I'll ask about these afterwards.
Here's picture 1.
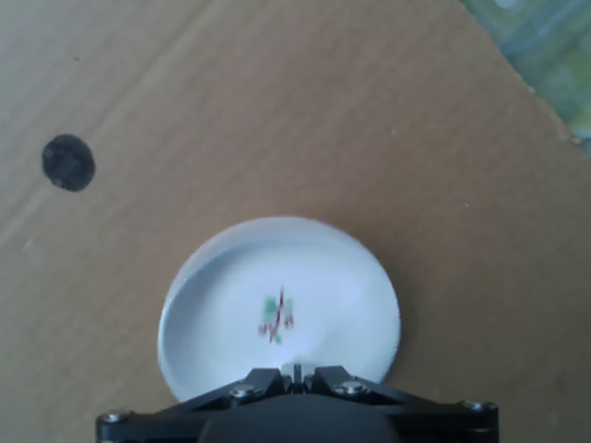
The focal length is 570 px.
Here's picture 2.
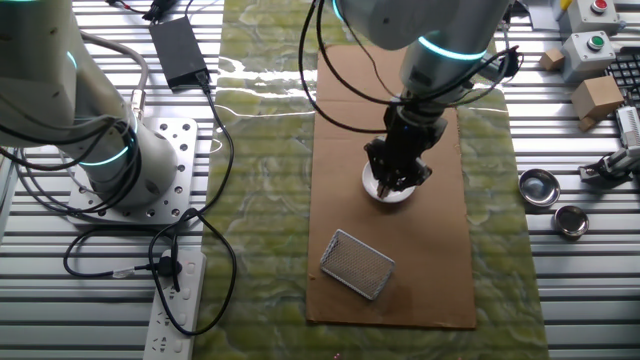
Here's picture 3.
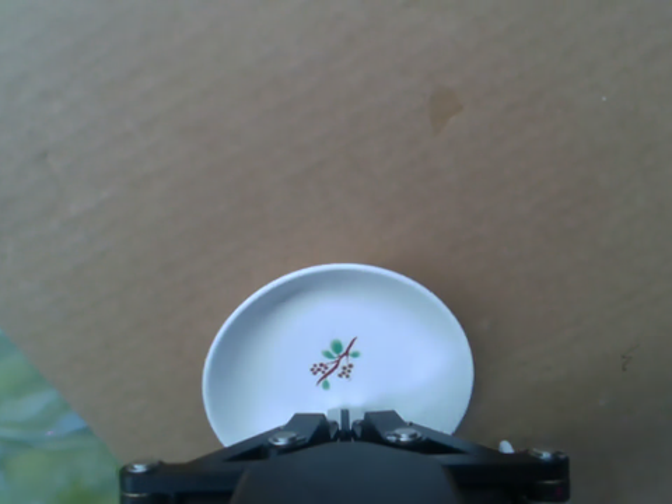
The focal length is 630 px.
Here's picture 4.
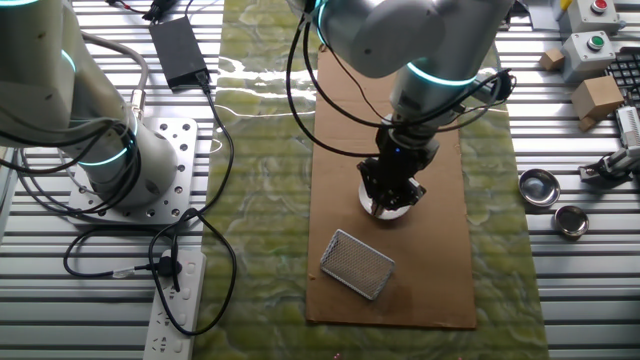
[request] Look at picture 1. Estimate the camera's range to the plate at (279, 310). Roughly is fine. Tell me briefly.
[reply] The estimated depth of the plate at (279, 310) from the camera is 226 millimeters.
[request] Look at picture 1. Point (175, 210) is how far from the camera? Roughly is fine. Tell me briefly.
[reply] Measured from the camera, point (175, 210) is 242 millimeters away.
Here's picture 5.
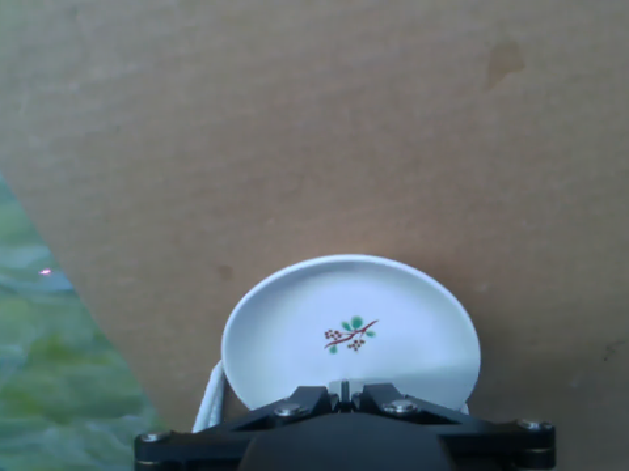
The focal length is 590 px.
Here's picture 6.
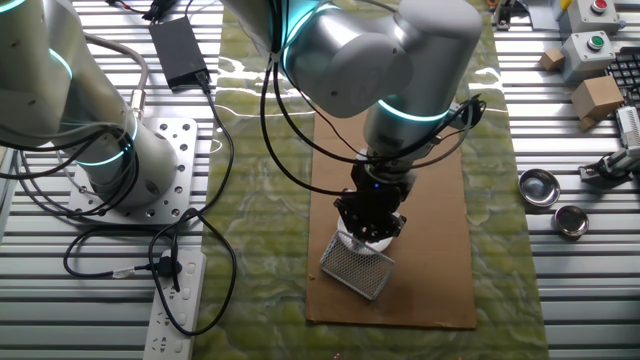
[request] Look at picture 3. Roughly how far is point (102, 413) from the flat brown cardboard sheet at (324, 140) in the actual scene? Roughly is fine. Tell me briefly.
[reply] The distance from point (102, 413) to the flat brown cardboard sheet at (324, 140) is 146 millimeters.
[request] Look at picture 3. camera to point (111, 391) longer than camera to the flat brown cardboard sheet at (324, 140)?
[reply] yes
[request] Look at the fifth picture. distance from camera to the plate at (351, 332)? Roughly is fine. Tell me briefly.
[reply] In camera coordinates, the plate at (351, 332) has a depth of 225 millimeters.
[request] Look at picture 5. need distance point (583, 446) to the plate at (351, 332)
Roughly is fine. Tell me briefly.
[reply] Measured in 3D, the distance from point (583, 446) to the plate at (351, 332) is 144 millimeters.
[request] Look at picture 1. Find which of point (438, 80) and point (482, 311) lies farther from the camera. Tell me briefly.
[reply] Comparing point (482, 311) and point (438, 80), the more distant object is point (482, 311).
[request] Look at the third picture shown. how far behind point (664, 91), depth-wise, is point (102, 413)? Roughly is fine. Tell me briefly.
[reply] Subtracting the depth of point (664, 91) from that of point (102, 413) gives 46 millimeters.
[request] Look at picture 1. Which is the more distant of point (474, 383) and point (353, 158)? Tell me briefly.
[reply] Between point (474, 383) and point (353, 158), the greater distance from the camera belongs to point (474, 383).
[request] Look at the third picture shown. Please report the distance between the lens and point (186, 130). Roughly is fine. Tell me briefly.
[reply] From where the picture was taken, point (186, 130) is about 216 millimeters away.
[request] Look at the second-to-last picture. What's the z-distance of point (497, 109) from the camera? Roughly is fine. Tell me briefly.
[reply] From where the picture was taken, point (497, 109) is about 193 millimeters away.
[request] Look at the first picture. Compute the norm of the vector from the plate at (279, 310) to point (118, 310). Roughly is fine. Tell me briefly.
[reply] Going straight from the plate at (279, 310) to point (118, 310) covers 77 millimeters.
